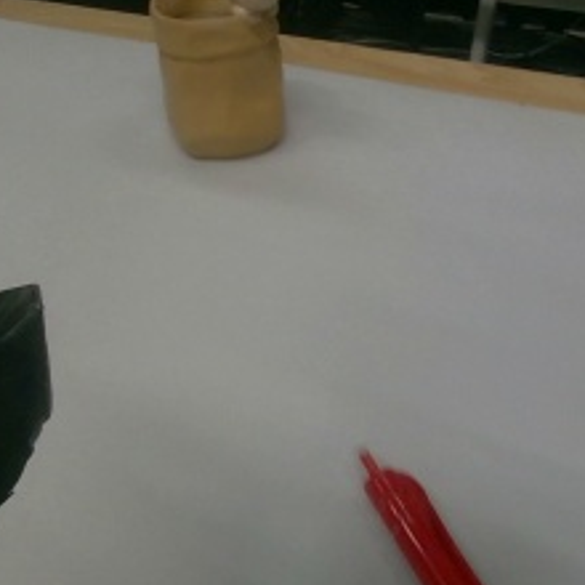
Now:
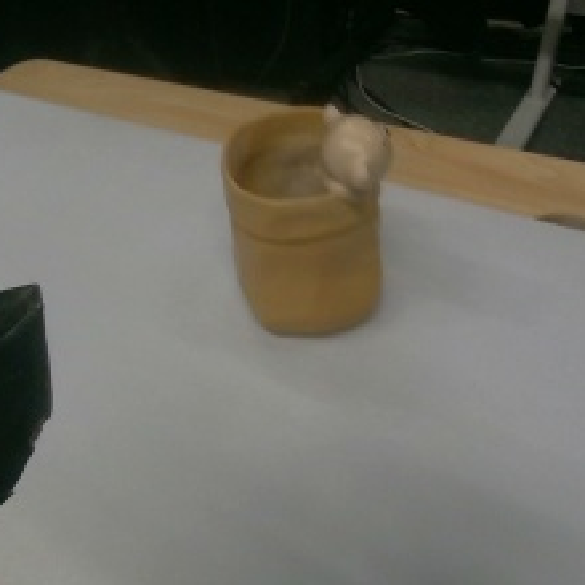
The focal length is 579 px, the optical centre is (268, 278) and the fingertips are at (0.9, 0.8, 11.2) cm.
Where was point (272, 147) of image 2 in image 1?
[197, 9]
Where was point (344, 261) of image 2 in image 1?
[250, 83]
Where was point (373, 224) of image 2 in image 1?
[275, 56]
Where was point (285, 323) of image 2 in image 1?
[204, 141]
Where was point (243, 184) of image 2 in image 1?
[166, 14]
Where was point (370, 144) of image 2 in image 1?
out of view
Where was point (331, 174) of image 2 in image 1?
out of view
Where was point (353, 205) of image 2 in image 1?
[252, 27]
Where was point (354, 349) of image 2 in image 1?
[264, 167]
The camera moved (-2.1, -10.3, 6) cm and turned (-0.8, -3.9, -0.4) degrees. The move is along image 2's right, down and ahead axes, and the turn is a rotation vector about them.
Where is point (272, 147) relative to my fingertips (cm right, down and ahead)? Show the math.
Match in image 1: (197, 9)
Lens distortion: small
Without the rotation = (197, 9) rotated by (0.8, 3.9, 0.4) degrees = (238, 0)
Shift in y = 0 - 147 = -147 px
Pixels from centre = 0 - 278 = -278 px
Depth = (focal length · move down - pixels from centre · move ahead) / shift = (579 · (-10.3) - (-278) · 6) / (-147) = (-5963.7 - (-1668)) / (-147) = -4295.7 / (-147) = 29.2 cm
Right of the camera = (x - centre x) · depth / focal length = (272 - 268) · 29.2 / 579 = 0.2 cm
Down from the camera = (y - centre y) · depth / focal length = (147 - 278) · 29.2 / 579 = -6.6 cm
From the fingertips = (right, down, depth) - fingertips = (0.2, -6.6, 29.2) - (0.9, 0.8, 11.2) = (-0.7, -7.4, 18.0) cm
Between the fingers? no
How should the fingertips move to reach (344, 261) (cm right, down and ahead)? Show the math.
Match in image 1: (250, 83)
Lens distortion: small
Without the rotation = (250, 83) rotated by (0.8, 3.9, 0.4) degrees = (291, 74)
Shift in y = 74 - 261 = -187 px
Pixels from centre = 74 - 278 = -204 px
Depth = (focal length · move down - pixels from centre · move ahead) / shift = (579 · (-10.3) - (-204) · 6) / (-187) = (-5963.7 - (-1224)) / (-187) = -4739.7 / (-187) = 25.3 cm
Right of the camera = (x - centre x) · depth / focal length = (344 - 268) · 25.3 / 579 = 3.3 cm
Down from the camera = (y - centre y) · depth / focal length = (261 - 278) · 25.3 / 579 = -0.7 cm
From the fingertips = (right, down, depth) - fingertips = (3.3, -0.7, 25.3) - (0.9, 0.8, 11.2) = (2.4, -1.5, 14.1) cm
Between the fingers? no
